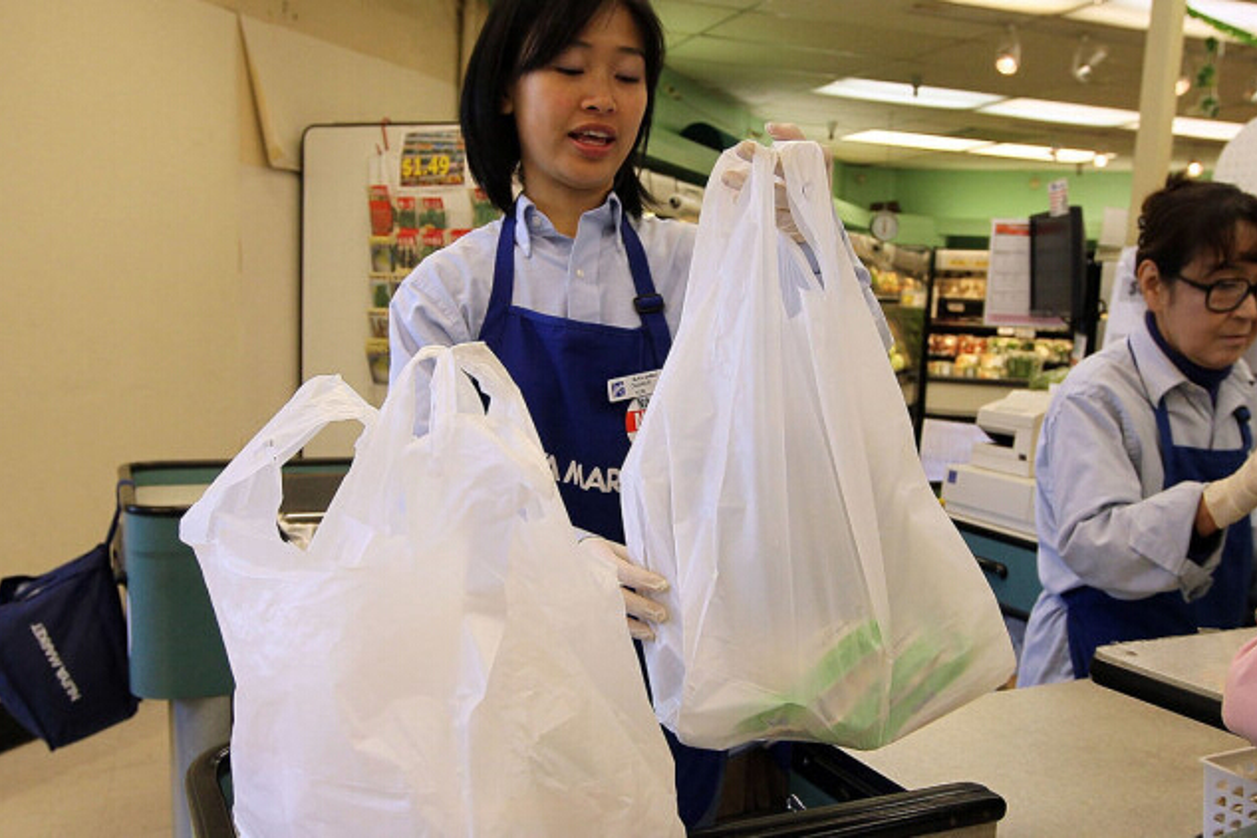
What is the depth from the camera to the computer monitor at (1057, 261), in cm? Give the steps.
Edge pixels: (1071, 206), (1072, 330)
True size across the view ≈ 38.8 cm
Apparent size = sqrt((1072 - 1071)^2 + (330 - 206)^2) = 124 px
Focal length ≈ 1000 px
Distance = focal length * true size / apparent size = 1000 * 38.8 / 124 = 312.9 cm
